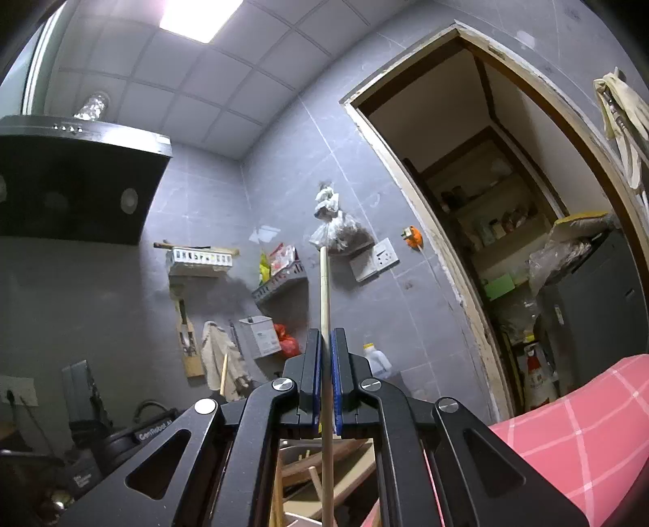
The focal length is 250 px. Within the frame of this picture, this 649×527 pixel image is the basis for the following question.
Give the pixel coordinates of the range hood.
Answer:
(77, 183)

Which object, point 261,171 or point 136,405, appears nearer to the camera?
point 136,405

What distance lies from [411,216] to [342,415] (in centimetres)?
78.6

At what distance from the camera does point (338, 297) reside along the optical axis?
93.7 cm

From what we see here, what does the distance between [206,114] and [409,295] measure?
1378mm

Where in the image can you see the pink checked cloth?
(576,438)

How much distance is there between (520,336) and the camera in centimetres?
137.9

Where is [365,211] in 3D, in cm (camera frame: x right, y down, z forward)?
(15.7, -21.8, 88.2)

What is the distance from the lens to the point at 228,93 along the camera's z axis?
1.023m

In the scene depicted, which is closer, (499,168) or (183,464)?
(183,464)

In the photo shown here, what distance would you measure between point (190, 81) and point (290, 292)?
1.210 meters

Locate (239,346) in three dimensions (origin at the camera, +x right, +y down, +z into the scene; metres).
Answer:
(-0.328, 0.299, 0.920)

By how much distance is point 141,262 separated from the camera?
767mm

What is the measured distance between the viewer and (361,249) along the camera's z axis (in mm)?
871

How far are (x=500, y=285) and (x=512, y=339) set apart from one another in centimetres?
44.3

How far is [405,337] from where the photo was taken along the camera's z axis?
0.756m

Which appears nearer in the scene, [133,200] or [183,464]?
[183,464]

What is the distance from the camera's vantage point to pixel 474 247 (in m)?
1.706

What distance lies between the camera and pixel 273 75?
101.5 centimetres
